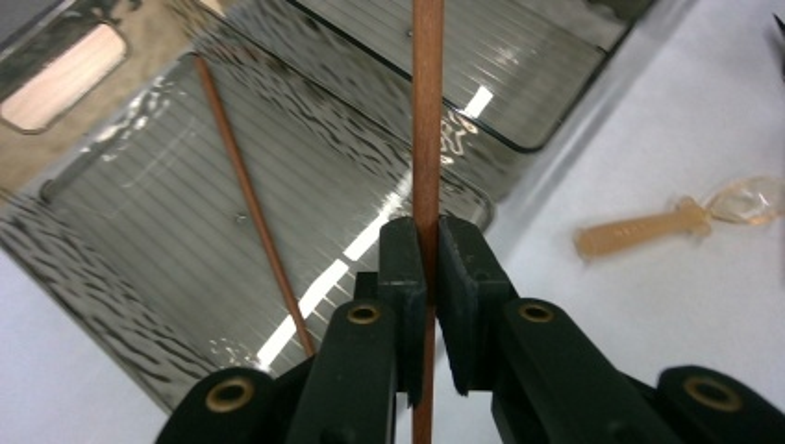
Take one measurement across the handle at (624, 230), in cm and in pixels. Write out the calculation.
Physical span ≈ 8.6 cm
Endpoints: (574, 240), (707, 214)
Span in pixels = √((707 − 574)² + (240 − 214)²) = 136 px
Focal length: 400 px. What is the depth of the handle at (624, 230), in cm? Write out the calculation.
Distance from the camera = focal length × physical span / span in pixels = 400 × 8.6 / 136 = 25.3 cm
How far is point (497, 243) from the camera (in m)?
0.253
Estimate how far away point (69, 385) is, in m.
0.235
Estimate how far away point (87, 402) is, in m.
0.231
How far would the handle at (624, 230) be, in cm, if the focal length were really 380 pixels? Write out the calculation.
Distance from the camera = focal length × physical span / span in pixels = 380 × 8.6 / 136 = 24.0 cm
